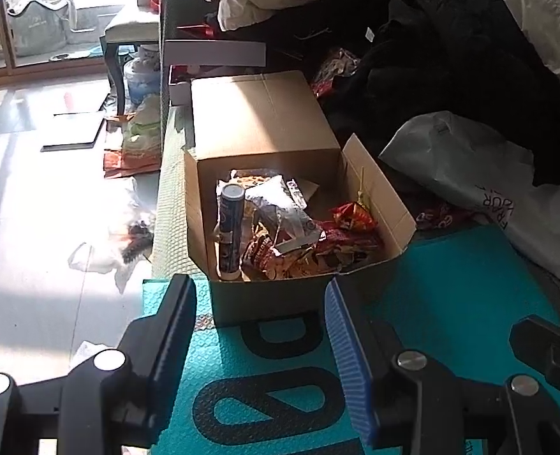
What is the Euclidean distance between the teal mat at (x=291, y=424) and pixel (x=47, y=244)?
Close to 980 mm.
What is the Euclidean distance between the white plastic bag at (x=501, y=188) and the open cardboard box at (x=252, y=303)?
Close to 464 mm.
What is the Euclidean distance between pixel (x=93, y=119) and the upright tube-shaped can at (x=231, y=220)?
Close to 1388 mm.
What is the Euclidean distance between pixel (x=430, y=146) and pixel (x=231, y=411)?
Close to 466 mm.
